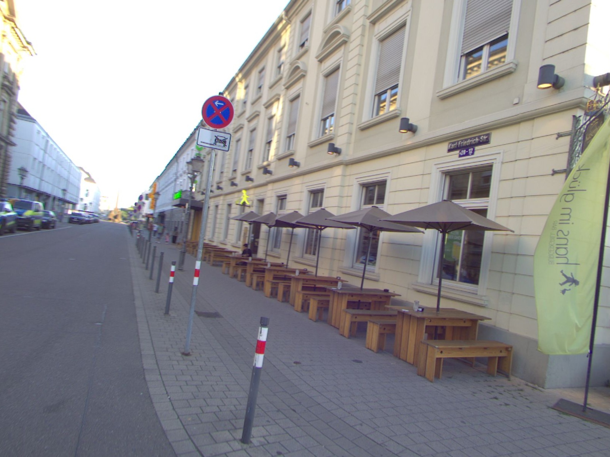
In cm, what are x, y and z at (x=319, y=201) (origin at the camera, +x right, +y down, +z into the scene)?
(47, -85, 1250)

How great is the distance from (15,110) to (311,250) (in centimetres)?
4062

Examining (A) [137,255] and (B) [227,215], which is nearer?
(A) [137,255]

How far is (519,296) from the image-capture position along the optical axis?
5978 mm

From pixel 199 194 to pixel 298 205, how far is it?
21909 millimetres

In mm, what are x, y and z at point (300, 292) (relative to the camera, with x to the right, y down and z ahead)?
(-117, 1462, 8861)

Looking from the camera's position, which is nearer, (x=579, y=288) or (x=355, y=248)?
(x=579, y=288)

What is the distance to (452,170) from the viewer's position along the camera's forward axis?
758 cm

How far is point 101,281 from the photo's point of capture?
9.10 meters

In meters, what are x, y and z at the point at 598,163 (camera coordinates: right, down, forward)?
(3.35, -0.71, 4.51)

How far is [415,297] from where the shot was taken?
7.93 m

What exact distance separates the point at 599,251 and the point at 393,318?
11.8 feet

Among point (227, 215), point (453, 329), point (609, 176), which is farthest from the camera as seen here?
point (227, 215)

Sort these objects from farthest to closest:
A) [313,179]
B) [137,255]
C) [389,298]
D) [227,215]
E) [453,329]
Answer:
[227,215] → [137,255] → [313,179] → [389,298] → [453,329]

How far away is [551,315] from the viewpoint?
4494 millimetres

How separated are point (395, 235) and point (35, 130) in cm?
5216

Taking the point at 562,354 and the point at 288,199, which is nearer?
the point at 562,354

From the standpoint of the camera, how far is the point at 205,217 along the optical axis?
28759 millimetres

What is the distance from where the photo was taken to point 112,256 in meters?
15.8

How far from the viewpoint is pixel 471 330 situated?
6.11 m

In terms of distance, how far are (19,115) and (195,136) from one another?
176 feet

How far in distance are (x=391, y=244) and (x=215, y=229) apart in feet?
58.2

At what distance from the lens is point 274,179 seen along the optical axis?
15.7 m
